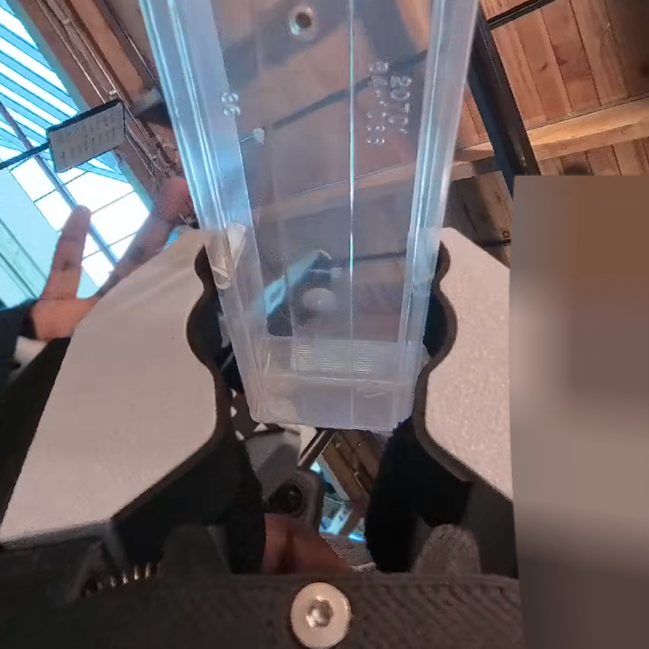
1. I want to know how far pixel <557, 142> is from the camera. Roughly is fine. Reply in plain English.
From where the picture was taken, pixel <557, 142> is about 226 centimetres away.
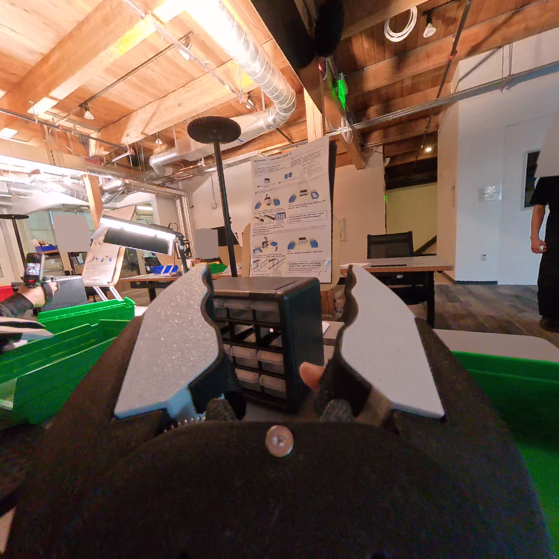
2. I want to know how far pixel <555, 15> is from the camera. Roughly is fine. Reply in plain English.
From where the picture was taken, pixel <555, 15> is about 268 centimetres away.
